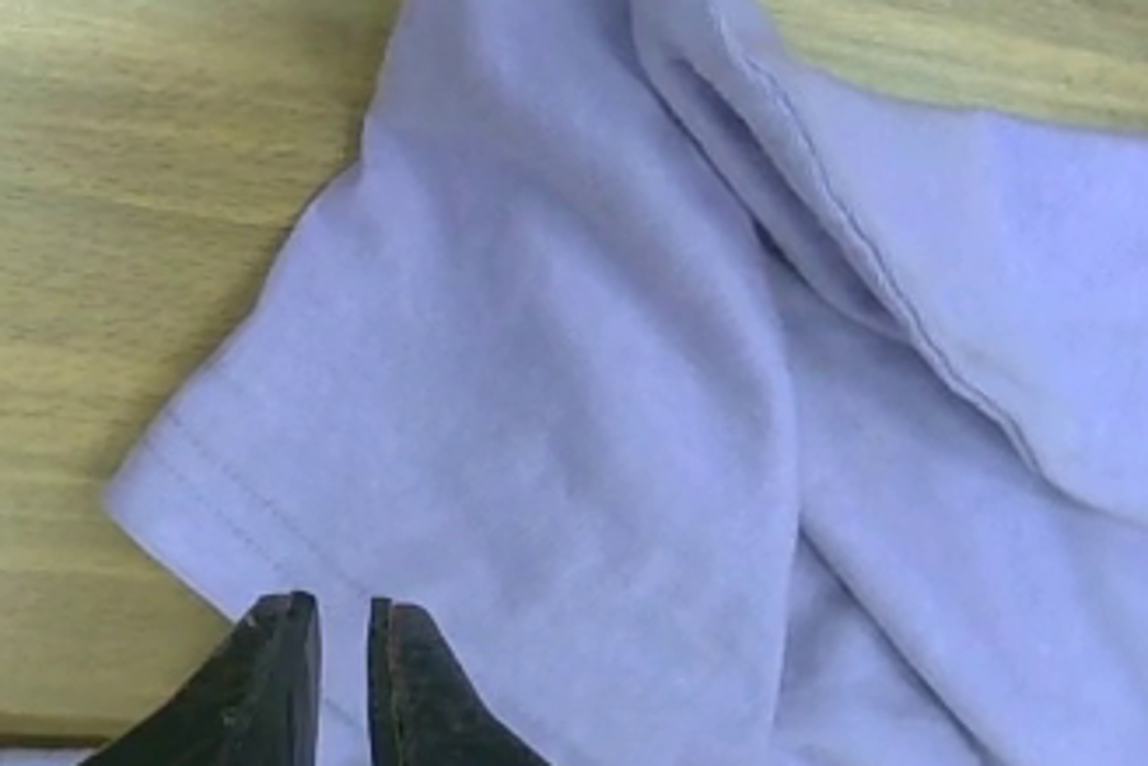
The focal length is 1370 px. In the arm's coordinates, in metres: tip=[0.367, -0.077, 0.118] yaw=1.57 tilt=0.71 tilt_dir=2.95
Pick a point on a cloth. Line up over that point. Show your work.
Cloth: pixel (862, 470)
Spot straight below the gripper: (277, 460)
Error right in the picture ≈ 0.112 m
Error up in the picture ≈ -0.006 m
Picture right, in the arm's axes = (cos(yaw), sin(yaw)) = (cos(1.57), sin(1.57)) = (0.001, 1.000)
Picture up, in the arm's axes = (-sin(yaw), cos(yaw)) = (-1.000, 0.001)
Move = error right · picture right + error up · picture up = 0.112 · (0.001, 1.000) + (-0.006) · (-1.000, 0.001) = (0.006, 0.112) m
New position = tip + move = (0.367, -0.077) + (0.006, 0.112) = (0.373, 0.035) m
Length of the move = √(0.006² + 0.112²) = 0.112 m
Already lined up (within 0.02 m)? 0.112 ≥ 0.02, so no
